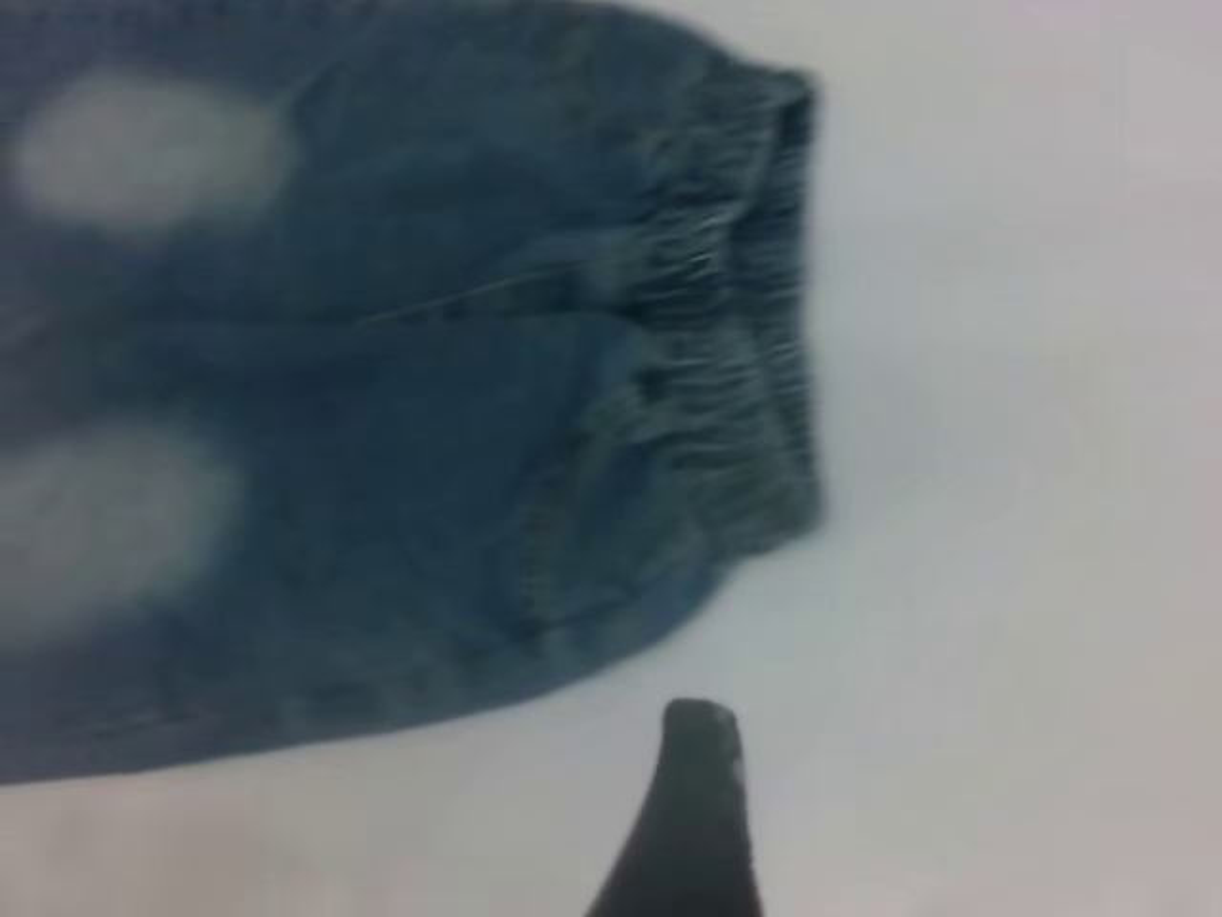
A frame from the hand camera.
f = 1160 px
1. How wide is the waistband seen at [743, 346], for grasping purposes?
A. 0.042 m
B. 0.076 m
B
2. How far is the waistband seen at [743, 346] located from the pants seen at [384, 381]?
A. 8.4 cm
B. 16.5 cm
B
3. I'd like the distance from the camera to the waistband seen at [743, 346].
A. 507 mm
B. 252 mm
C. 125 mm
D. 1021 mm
A
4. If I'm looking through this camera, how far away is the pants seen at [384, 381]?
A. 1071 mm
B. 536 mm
B
